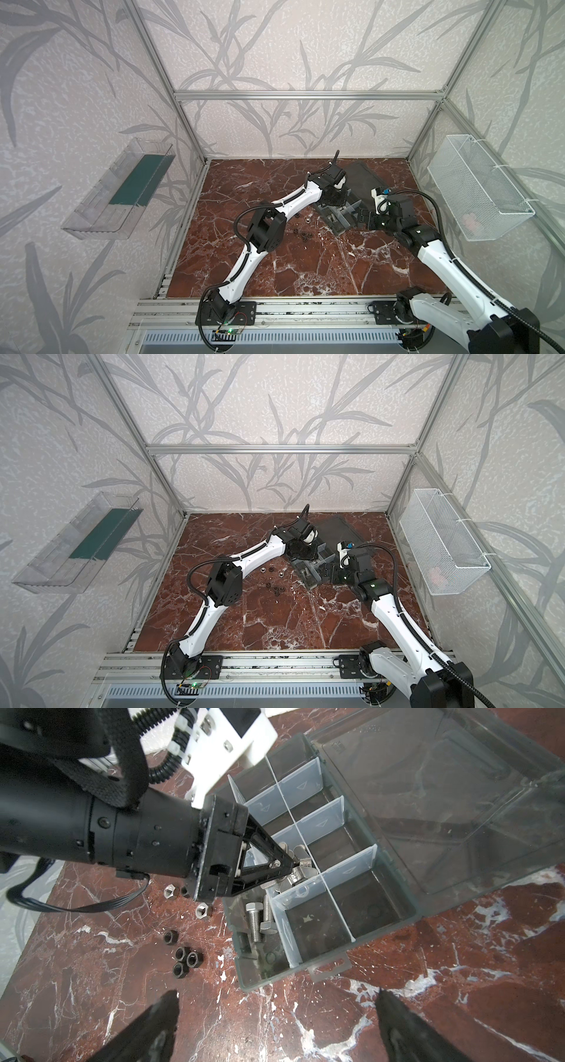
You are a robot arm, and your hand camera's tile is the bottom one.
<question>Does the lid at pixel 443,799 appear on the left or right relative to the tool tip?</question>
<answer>right</answer>
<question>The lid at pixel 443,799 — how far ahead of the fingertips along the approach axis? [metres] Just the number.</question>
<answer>0.206</answer>
